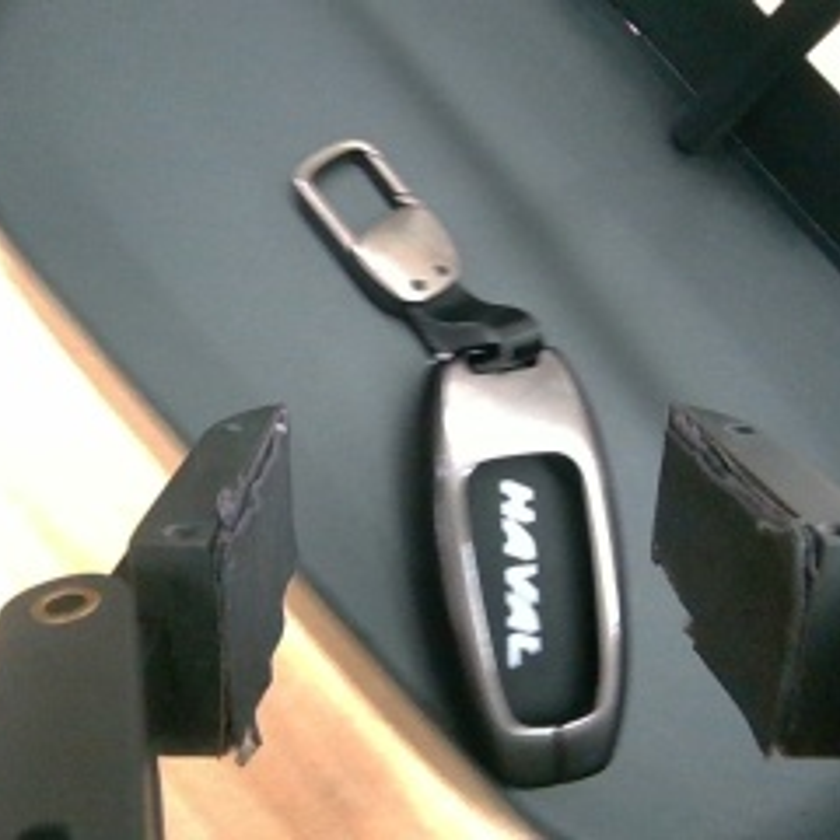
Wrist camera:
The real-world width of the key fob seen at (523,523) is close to 3.4cm.
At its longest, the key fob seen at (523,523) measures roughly 8.1cm.
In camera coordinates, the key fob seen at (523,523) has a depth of 15.2cm.
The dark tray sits 18.8cm from the camera.
